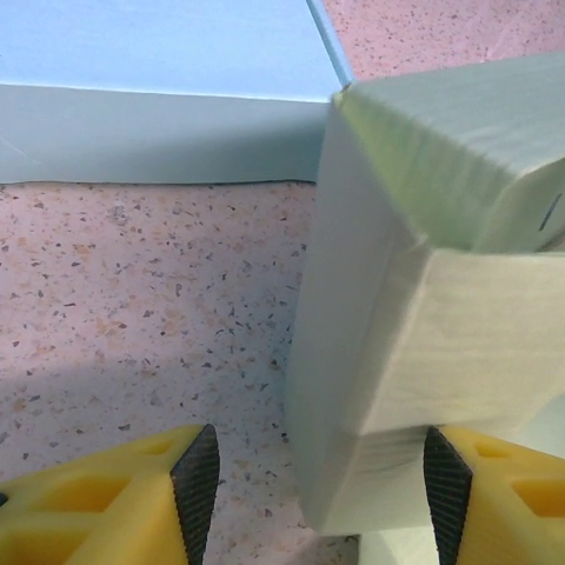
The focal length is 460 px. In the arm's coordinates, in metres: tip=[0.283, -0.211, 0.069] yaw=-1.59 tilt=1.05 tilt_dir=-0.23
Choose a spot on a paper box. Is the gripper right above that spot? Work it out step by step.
Paper box: pixel (437, 318)
Spot straight below the gripper: (257, 484)
Offset right in the image ≈ 0.005 m
Offset up in the image ≈ 0.013 m
Image right, in the arm's axes = (cos(yaw), sin(yaw)) = (cos(-1.59), sin(-1.59)) = (-0.019, -1.000)
Image up, in the arm's axes = (-sin(yaw), cos(yaw)) = (1.000, -0.019)
Move = offset right × image right + offset up × image up = 0.005 × (-0.019, -1.000) + 0.013 × (1.000, -0.019) = (0.013, -0.005) m
Goal = tip + move = (0.283, -0.211) + (0.013, -0.005) = (0.296, -0.216) m
Distance to move = √(0.013² + (-0.005)²) = 0.014 m
Lined up (within 0.02 m)? 0.014 < 0.02, so yes
